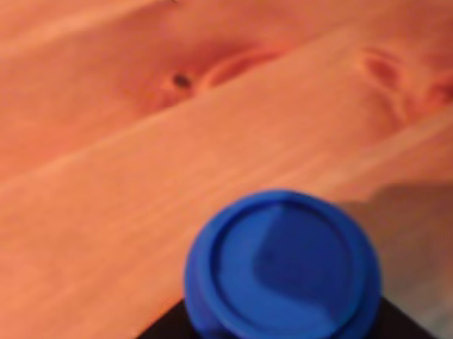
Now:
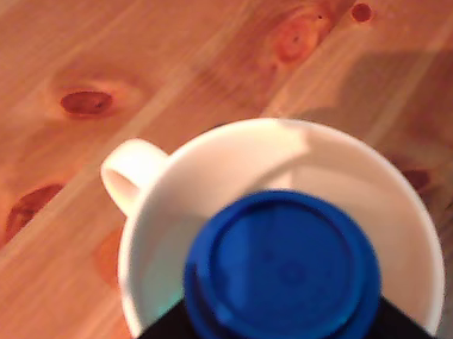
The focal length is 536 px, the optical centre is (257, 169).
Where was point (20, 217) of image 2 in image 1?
[442, 94]
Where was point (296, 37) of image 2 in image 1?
out of view
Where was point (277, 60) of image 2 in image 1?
out of view
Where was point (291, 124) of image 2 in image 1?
out of view
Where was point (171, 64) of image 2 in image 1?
out of view
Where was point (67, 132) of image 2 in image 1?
out of view
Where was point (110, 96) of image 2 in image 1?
out of view
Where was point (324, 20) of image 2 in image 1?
out of view
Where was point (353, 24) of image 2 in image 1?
out of view
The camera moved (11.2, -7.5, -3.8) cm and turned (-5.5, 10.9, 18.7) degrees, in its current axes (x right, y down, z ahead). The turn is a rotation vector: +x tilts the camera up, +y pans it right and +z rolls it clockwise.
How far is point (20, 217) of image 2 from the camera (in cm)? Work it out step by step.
Same point in image 1: (442, 94)
Lens distortion: small
Without the rotation = (442, 94) rotated by (5.5, -10.9, -18.7) degrees = (297, 7)
Shift in x = 297 - 20 = 277 px
Pixels from centre = 297 - 257 = 40 px
Depth = (focal length * move right - pixels from centre * move ahead) / shift = (536 * 11.2 - 40 * (-3.8)) / 277 = (6003.2 - (-152)) / 277 = 6155.2 / 277 = 22.2 cm
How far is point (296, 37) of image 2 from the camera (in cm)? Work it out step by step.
Same point in image 1: out of view, so can't triangulate
Depth by eye ≈ 27.8 cm
